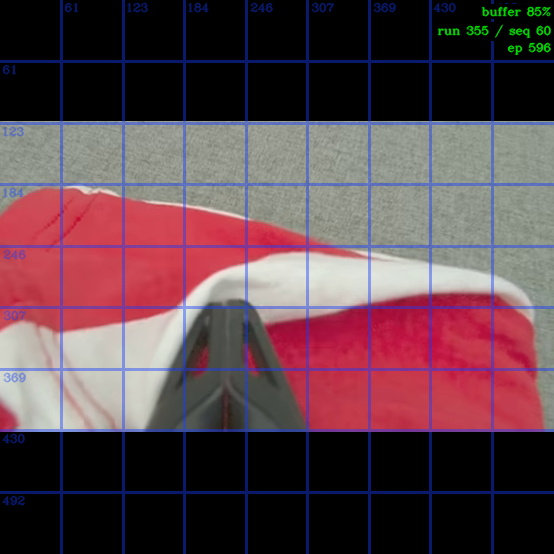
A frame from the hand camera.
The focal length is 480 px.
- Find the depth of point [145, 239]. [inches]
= 5.0
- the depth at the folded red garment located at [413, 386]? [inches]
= 4.8
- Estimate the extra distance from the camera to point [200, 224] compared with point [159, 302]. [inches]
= 1.1
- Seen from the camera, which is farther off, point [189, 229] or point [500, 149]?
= point [500, 149]
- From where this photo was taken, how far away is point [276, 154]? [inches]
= 8.0
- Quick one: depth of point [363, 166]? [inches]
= 8.1
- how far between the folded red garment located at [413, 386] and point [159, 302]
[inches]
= 2.6
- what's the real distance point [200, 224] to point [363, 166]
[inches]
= 3.8
